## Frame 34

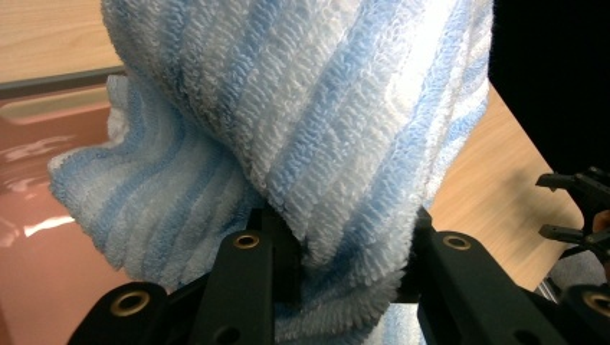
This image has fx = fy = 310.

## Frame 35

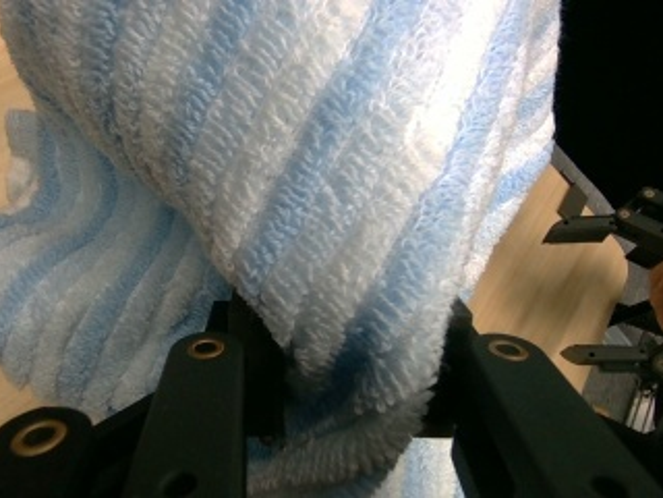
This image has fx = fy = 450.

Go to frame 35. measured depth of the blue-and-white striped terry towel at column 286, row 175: 6.9cm
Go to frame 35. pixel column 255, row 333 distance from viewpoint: 7.9cm
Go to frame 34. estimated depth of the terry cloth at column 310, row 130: 7.0cm
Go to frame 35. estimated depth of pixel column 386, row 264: 7.0cm
